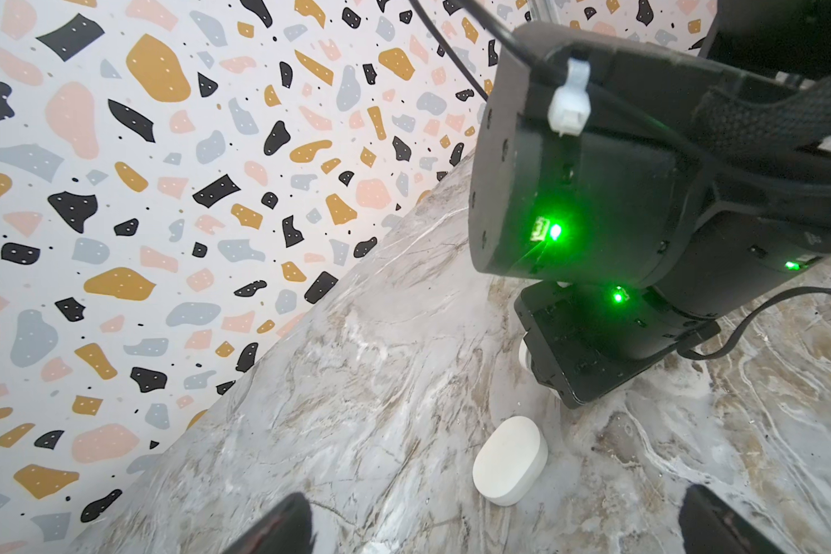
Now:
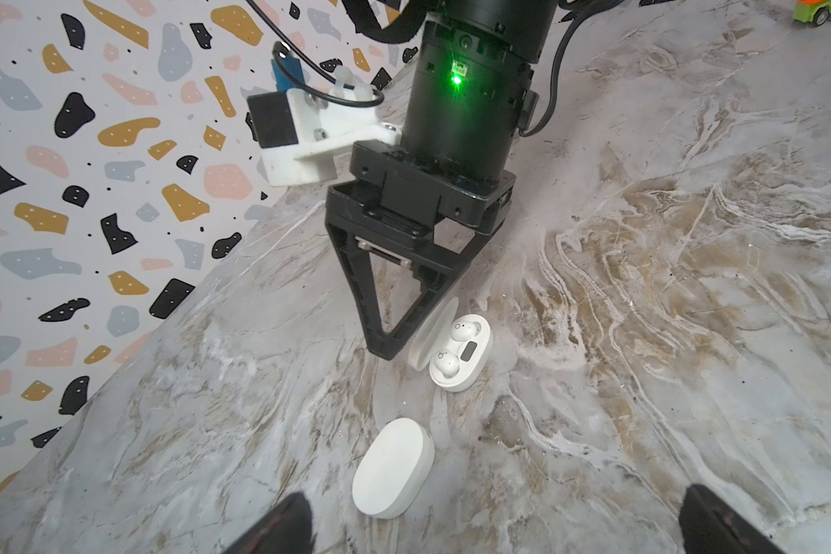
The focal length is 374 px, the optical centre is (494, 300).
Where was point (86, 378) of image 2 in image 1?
[256, 344]
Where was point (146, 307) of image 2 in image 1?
[303, 292]
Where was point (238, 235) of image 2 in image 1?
[374, 239]
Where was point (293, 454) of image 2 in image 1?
[416, 433]
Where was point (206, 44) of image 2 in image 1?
[372, 81]
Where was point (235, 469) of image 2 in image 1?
[368, 437]
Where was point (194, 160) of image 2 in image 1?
[351, 174]
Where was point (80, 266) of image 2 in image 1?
[264, 255]
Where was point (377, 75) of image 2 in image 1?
hidden
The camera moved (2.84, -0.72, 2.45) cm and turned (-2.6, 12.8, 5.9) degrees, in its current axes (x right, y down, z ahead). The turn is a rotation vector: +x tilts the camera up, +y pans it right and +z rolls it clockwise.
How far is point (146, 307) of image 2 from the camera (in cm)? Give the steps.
In image 1: (303, 292)
Lens distortion: small
With the camera's turn undone = (303, 292) rotated by (2.6, -12.8, -5.9) degrees = (181, 300)
Shift in x = 181 − 146 = 35 px
Pixels from centre = 181 − 494 = -313 px
Depth = (focal length × move right − pixels from centre × move ahead) ÷ shift = (374 × 2.84 − (-313) × 2.45) ÷ 35 = (1062.16 − (-766.85)) ÷ 35 = 1829.01 ÷ 35 = 52.3 cm
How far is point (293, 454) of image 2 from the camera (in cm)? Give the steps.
In image 1: (416, 433)
Lens distortion: small, but non-square pixels can throw off triangulation
Depth ≈ 30.9 cm
